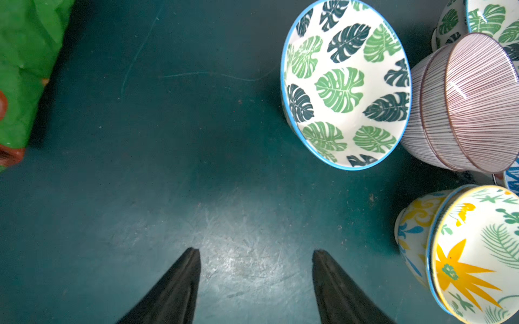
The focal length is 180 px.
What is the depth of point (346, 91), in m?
0.18
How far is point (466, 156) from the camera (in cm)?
14.0
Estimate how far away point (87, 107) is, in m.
0.14
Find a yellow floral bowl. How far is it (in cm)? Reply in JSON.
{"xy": [458, 273], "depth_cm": 19.9}
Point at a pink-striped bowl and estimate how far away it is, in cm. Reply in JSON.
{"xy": [469, 95], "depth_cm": 19.1}
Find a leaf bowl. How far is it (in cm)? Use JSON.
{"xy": [346, 80], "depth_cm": 18.2}
